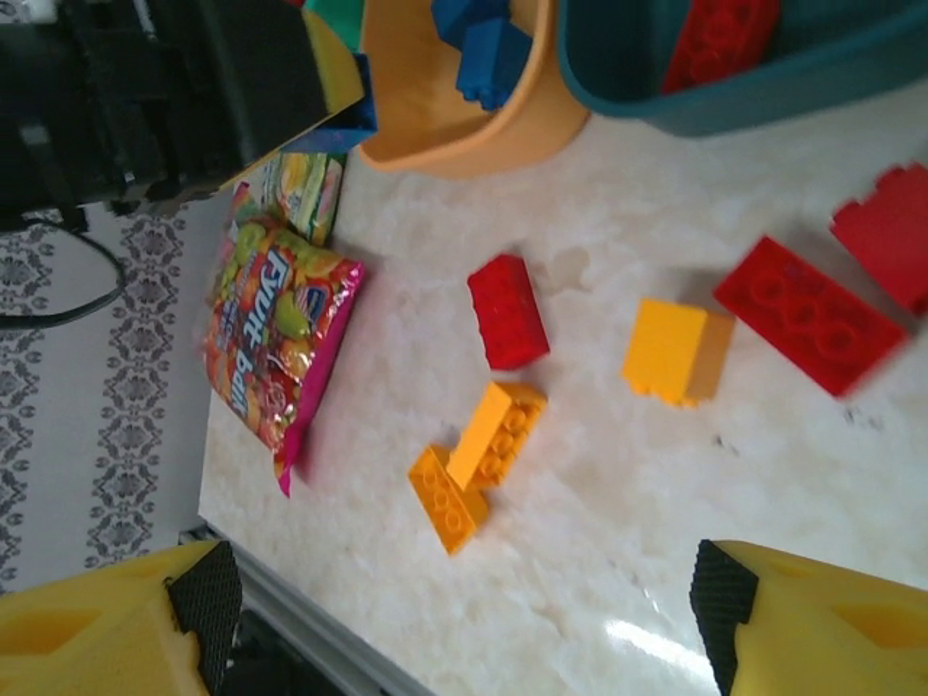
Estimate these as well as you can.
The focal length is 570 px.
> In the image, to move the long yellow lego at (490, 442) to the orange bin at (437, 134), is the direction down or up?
Up
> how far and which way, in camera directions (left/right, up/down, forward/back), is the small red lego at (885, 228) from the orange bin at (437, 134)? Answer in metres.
0.16 m right / 0.12 m down / 0.22 m back
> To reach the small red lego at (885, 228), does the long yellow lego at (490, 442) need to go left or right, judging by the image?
Right
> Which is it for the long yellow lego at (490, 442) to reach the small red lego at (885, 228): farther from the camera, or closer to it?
Closer
